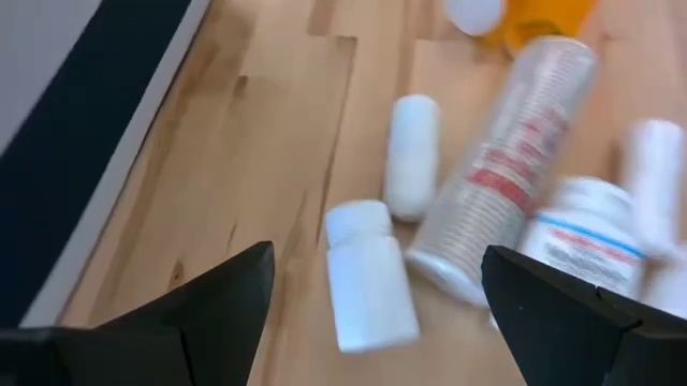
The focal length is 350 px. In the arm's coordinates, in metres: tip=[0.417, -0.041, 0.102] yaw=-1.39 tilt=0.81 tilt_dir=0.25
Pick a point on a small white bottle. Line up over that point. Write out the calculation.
Small white bottle: pixel (368, 276)
Going straight down, the gripper lands at: (378, 297)
Gap right in the image ≈ -0.004 m
Gap up in the image ≈ 0.011 m
Image right, in the arm's axes = (cos(yaw), sin(yaw)) = (cos(-1.39), sin(-1.39)) = (0.180, -0.984)
Image up, in the arm's axes = (-sin(yaw), cos(yaw)) = (0.984, 0.180)
Move = gap right × image right + gap up × image up = -0.004 × (0.180, -0.984) + 0.011 × (0.984, 0.180) = (0.010, 0.006) m
Goal = tip + move = (0.417, -0.041) + (0.010, 0.006) = (0.427, -0.035) m
Distance to move = √(0.010² + 0.006²) = 0.012 m
Already lined up (within 0.02 m)? 0.012 < 0.02, so yes
